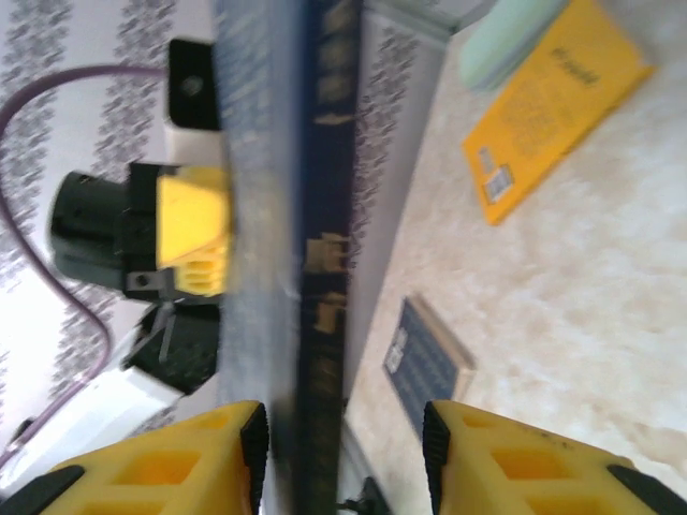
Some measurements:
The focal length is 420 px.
Is it true that the book at [585, 67] is anywhere but the right half of the image?
Answer:
No.
Which way should the camera pan to bring the barcode at [499, 182] to the middle of the frame: right or left?
Answer:
Right.
